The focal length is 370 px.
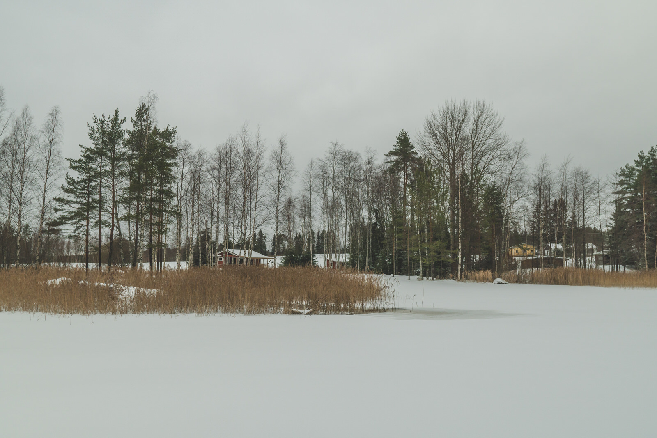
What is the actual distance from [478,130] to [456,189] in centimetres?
413

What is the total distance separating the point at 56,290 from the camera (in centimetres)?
858

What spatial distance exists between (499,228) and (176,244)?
2877 centimetres

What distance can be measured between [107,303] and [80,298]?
67 centimetres

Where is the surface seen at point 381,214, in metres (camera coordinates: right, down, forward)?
(5.01, -0.39, 34.91)

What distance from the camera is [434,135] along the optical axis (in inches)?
870

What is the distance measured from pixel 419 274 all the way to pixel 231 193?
16.8 m

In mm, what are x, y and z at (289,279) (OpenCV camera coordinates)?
(-1079, 1672, 10195)

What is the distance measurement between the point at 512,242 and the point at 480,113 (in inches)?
970

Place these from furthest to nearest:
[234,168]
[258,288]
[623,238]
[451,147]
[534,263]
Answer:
[534,263], [623,238], [234,168], [451,147], [258,288]

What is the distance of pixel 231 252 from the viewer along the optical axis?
4222 centimetres

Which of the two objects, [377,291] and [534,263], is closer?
[377,291]

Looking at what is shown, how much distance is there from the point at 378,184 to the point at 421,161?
3.95 meters

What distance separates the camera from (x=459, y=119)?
71.2ft

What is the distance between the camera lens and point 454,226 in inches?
875

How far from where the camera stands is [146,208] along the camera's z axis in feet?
62.8

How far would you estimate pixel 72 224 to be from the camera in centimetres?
2178

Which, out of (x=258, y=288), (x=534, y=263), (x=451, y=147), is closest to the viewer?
(x=258, y=288)

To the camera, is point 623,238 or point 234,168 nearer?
point 234,168

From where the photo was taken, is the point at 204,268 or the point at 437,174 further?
the point at 437,174

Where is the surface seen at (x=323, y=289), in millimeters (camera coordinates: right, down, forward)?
(-124, 1704, 8945)

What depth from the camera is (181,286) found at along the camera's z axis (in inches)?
360

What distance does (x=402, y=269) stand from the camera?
3362 centimetres
